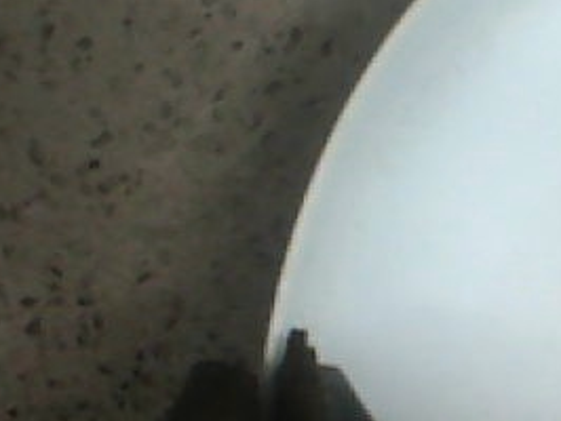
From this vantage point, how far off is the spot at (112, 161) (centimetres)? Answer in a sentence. In camera coordinates, the spot at (112, 161) has a depth of 14.5 cm.
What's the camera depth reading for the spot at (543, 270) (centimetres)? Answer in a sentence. The estimated depth of the spot at (543, 270) from the camera is 16.1 cm.
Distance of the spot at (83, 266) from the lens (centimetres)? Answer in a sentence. The distance between the lens and the spot at (83, 266) is 14.2 cm.
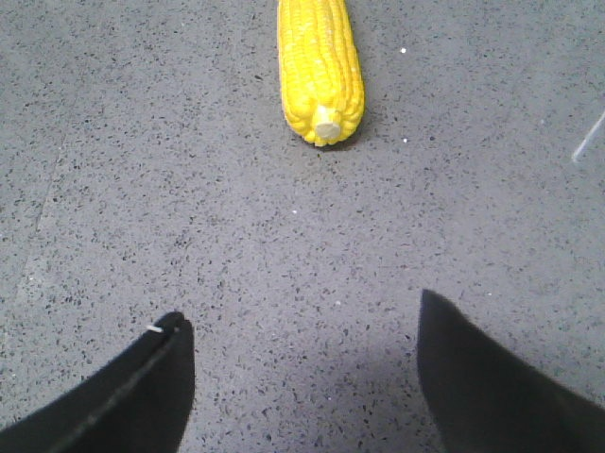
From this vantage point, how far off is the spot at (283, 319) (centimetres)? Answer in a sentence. In camera coordinates, the spot at (283, 319) has a depth of 24.2 cm.
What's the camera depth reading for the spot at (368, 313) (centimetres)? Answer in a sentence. The estimated depth of the spot at (368, 313) from the camera is 24.3 cm.
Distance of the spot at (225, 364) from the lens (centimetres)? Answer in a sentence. The distance between the lens and the spot at (225, 364) is 23.1 cm.
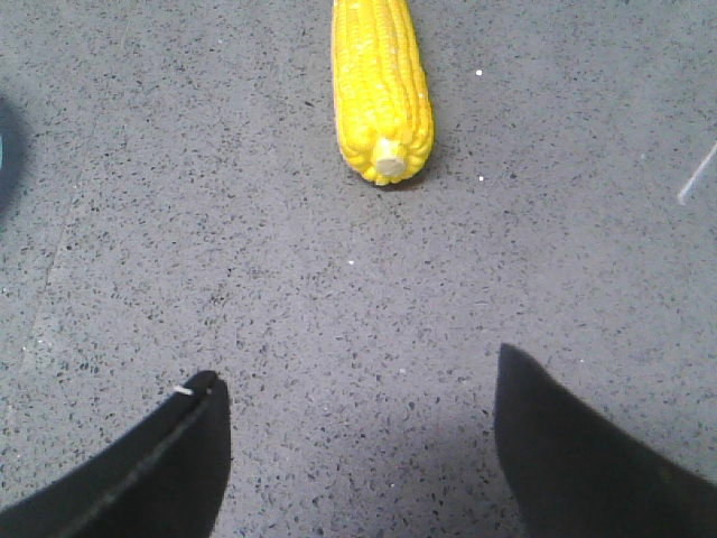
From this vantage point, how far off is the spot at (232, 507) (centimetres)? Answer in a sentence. In camera coordinates, the spot at (232, 507) has a depth of 22.0 cm.
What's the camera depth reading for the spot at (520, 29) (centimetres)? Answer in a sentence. The estimated depth of the spot at (520, 29) from the camera is 36.3 cm.
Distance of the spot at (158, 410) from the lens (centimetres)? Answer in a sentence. The distance between the lens and the spot at (158, 410) is 9.4 cm.
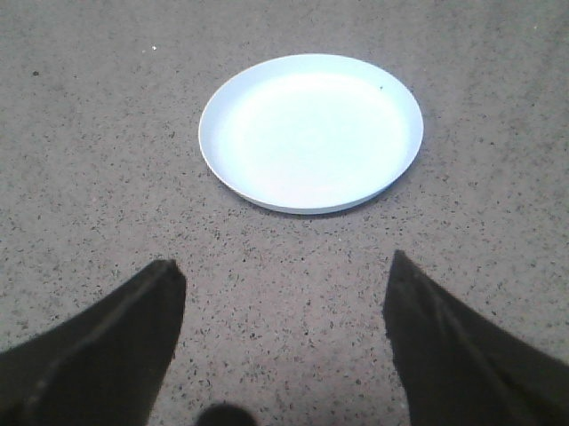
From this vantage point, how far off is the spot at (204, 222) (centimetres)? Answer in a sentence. In camera coordinates, the spot at (204, 222) has a depth of 32.9 cm.
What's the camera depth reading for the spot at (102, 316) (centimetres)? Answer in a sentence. The estimated depth of the spot at (102, 316) from the camera is 8.4 cm.
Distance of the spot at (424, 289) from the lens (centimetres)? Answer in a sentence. The distance between the lens and the spot at (424, 289) is 9.7 cm.
